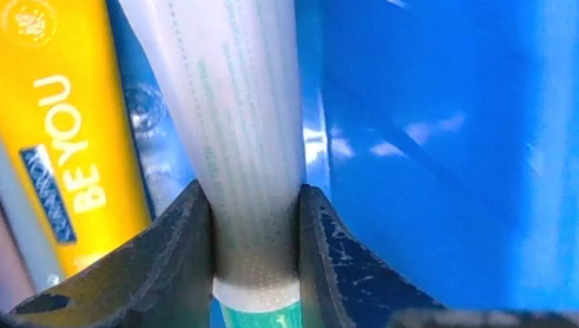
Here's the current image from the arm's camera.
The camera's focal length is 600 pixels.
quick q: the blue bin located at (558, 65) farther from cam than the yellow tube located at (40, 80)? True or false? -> False
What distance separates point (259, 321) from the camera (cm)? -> 15.0 centimeters
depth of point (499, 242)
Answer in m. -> 0.121 meters
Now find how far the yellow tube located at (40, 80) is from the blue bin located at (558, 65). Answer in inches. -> 5.2 inches
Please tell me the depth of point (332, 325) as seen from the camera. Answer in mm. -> 67 millimeters
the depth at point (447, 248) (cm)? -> 14.7 centimeters
